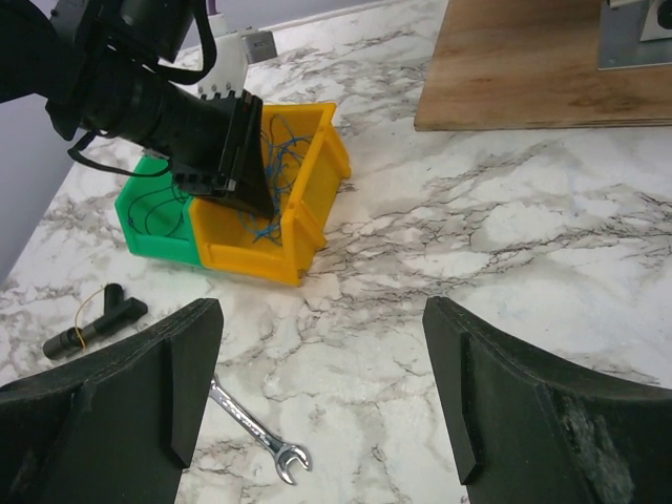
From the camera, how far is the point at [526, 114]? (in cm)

40.3

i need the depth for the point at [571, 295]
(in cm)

32.3

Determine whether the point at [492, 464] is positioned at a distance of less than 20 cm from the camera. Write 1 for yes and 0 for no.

1

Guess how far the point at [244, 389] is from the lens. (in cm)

38.9

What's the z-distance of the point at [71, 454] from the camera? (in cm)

6.6

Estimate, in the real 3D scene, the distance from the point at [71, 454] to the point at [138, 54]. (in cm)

29.0

